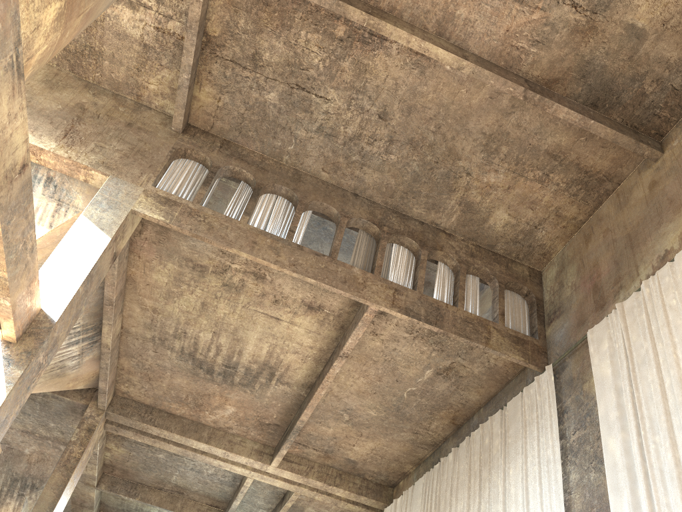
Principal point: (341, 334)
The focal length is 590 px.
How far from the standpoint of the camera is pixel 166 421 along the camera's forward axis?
51.2ft

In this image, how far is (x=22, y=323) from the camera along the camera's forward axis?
25.0 feet

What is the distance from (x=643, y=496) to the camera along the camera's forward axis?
736 cm

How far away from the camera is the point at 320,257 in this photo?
1062 centimetres

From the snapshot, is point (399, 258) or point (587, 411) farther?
point (399, 258)

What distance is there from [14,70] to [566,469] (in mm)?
8954

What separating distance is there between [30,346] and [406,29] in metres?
7.30

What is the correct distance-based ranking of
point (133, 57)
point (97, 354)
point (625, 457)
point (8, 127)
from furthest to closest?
1. point (97, 354)
2. point (133, 57)
3. point (625, 457)
4. point (8, 127)

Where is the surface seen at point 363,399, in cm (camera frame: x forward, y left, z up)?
(1374, -52, -151)

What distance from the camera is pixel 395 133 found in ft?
35.8

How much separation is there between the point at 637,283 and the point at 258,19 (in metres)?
7.58

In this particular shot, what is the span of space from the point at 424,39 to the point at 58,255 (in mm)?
6547

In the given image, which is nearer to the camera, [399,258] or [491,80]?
[491,80]

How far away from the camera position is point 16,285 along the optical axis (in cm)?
701

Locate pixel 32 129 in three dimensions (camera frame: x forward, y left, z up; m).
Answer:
(10.01, 5.27, 3.52)

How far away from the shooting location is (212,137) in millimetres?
11515

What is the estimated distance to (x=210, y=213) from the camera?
1031 cm

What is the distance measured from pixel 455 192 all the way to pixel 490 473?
5.57m

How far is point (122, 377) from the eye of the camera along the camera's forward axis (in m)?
14.9

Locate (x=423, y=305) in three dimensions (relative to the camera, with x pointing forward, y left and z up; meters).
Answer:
(10.84, -1.52, 0.56)

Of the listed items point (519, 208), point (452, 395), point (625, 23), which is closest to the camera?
point (625, 23)

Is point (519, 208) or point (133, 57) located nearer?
point (133, 57)

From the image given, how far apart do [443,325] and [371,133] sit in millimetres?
3851
